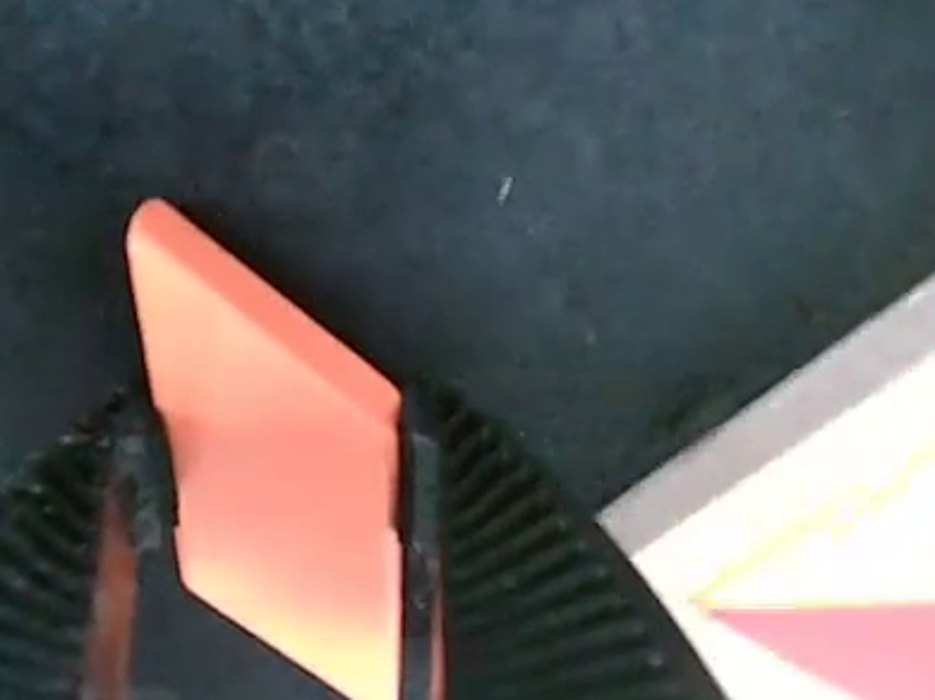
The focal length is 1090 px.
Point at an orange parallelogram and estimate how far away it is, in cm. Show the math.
Pixel: (260, 451)
Edges: (175, 477), (400, 439)
Size in pixels = sqrt((400 - 175)^2 + (477 - 439)^2) = 228 px
True size ≈ 2.5 cm
Depth = focal length * true size / size in pixels = 1090 * 2.5 / 228 = 12.0 cm
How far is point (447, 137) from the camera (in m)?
0.101
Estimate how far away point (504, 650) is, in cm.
9.0
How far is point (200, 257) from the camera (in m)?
0.105
